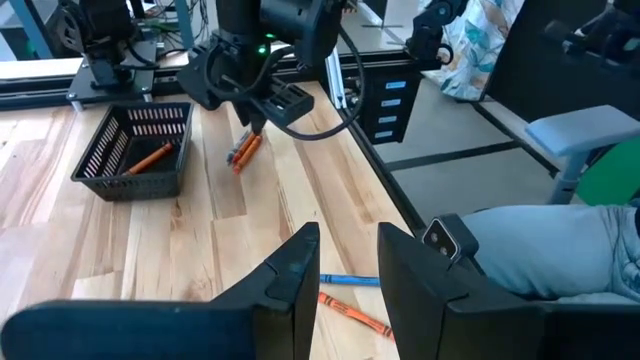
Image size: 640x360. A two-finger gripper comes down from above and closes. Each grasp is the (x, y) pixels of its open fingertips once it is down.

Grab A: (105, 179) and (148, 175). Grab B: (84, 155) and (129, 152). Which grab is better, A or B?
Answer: B

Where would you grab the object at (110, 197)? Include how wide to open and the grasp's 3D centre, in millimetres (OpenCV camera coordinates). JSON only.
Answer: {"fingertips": [[173, 152], [208, 150]], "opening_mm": 45, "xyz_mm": [-173, -41, 428]}

